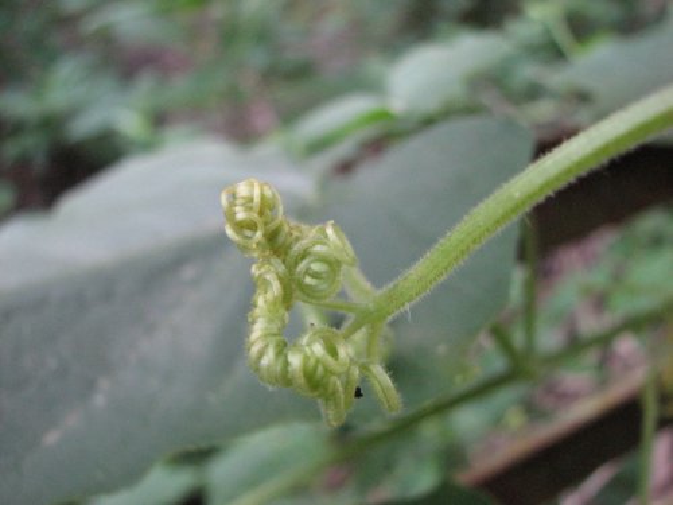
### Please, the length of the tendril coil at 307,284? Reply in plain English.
The object referred to as the tendril coil at 307,284 is roughly 3.0 cm long.

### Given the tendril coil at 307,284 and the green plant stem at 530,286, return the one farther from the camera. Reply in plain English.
Between the tendril coil at 307,284 and the green plant stem at 530,286, the greater distance from the camera belongs to the green plant stem.

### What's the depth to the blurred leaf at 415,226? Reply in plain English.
The blurred leaf at 415,226 is at a depth of 20.5 cm.

